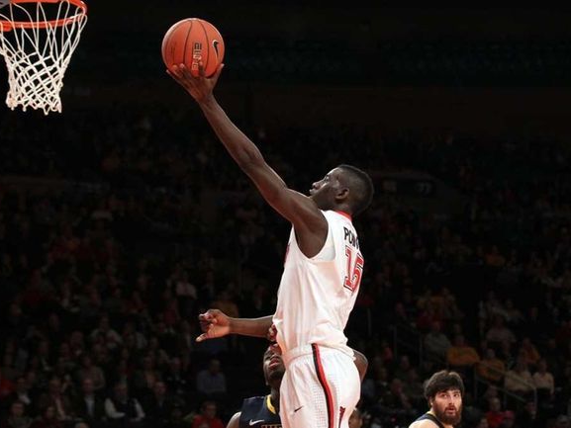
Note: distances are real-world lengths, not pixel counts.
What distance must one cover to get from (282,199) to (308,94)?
20.5m

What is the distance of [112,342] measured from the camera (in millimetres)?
14309

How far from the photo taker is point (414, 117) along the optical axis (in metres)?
25.5

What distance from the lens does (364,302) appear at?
1737 centimetres

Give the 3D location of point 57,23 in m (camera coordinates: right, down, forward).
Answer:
(-1.57, -1.32, 8.67)

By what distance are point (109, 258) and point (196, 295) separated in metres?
1.24

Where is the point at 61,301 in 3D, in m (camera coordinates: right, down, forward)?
(-2.65, 1.04, 14.89)

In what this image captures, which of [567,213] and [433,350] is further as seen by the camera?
[567,213]

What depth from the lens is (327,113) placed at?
82.7 feet

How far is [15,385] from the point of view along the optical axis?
13.1 m

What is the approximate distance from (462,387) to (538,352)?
35.7 feet

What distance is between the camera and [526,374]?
16.0 metres

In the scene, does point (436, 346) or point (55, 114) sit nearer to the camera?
point (436, 346)

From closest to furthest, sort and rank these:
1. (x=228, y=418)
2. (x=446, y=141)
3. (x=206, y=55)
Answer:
(x=206, y=55) < (x=228, y=418) < (x=446, y=141)

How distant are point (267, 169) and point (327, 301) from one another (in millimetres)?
631

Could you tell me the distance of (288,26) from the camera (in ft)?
82.9

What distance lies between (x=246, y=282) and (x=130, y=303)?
3.16 meters

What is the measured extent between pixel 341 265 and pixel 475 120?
21151 mm

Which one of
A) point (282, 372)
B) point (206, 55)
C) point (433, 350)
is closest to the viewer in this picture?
point (206, 55)

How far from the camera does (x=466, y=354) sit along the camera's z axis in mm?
16263

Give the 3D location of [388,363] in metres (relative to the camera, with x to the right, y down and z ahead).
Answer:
(1.27, 1.84, 15.57)

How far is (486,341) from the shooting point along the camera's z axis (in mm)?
16928

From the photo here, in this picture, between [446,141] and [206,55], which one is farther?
[446,141]
